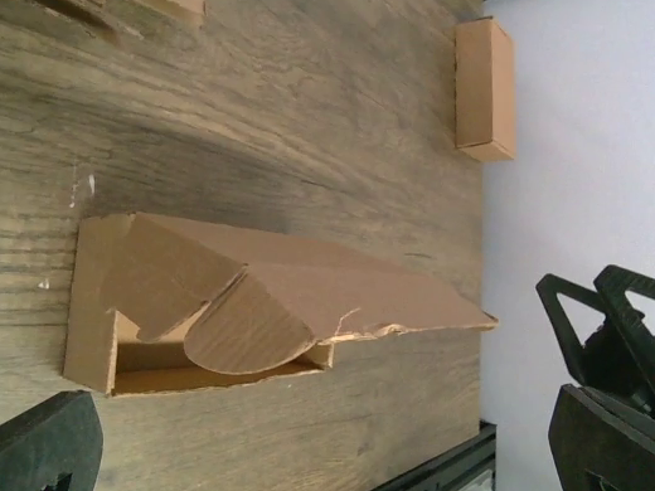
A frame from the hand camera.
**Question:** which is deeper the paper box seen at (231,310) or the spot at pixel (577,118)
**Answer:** I'd go with the spot at pixel (577,118).

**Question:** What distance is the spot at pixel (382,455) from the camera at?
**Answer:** 52.9cm or so.

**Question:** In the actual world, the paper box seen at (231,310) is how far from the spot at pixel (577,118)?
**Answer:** Straight line: 72.7cm.

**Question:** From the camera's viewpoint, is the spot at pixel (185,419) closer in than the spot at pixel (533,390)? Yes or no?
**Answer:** yes

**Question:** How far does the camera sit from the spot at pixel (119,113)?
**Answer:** That's 30.3cm.

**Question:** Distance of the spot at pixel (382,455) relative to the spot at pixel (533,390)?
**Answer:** I'd say 34.2cm.

